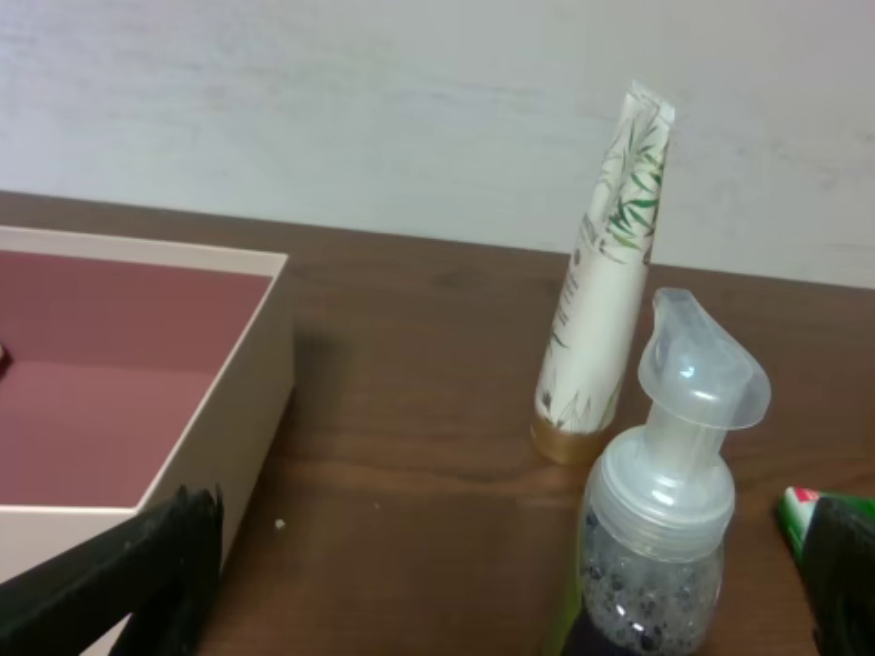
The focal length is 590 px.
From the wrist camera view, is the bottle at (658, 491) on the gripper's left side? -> no
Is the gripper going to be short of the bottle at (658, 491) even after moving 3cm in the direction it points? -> yes
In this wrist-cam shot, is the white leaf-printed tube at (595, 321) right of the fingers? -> yes
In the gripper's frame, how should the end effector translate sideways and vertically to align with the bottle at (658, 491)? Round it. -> right 4cm; down 4cm
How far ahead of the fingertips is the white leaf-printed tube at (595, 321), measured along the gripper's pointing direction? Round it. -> about 21cm
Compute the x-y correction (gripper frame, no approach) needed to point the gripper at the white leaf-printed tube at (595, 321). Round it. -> right 4cm; down 5cm
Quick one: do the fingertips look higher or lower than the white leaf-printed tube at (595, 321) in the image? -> lower
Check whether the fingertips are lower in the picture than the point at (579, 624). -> no
